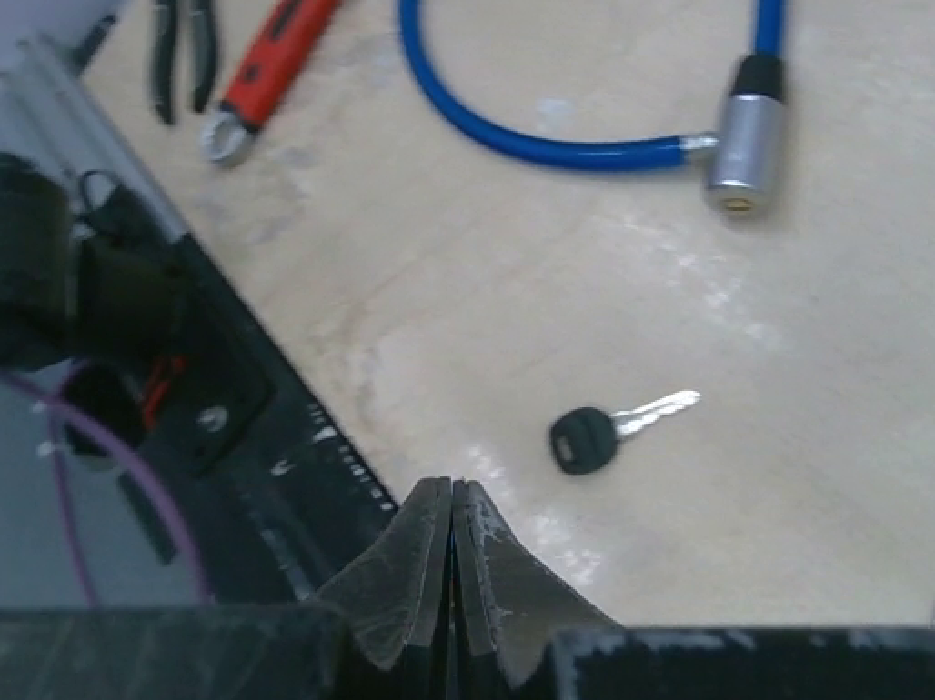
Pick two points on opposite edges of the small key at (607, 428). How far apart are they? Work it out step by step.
True size ≈ 5.9 cm
Opposite edges: (553, 456), (683, 391)
Size in pixels = sqrt((683 - 553)^2 + (456 - 391)^2) = 145 px
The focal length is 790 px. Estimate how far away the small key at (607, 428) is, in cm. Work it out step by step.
Distance from the camera = focal length * true size / size in pixels = 790 * 5.9 / 145 = 32.1 cm
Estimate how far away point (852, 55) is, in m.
0.304
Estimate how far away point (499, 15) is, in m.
0.390
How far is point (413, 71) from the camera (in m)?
0.401
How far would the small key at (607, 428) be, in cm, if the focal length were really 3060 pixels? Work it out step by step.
Distance from the camera = focal length * true size / size in pixels = 3060 * 5.9 / 145 = 124.5 cm
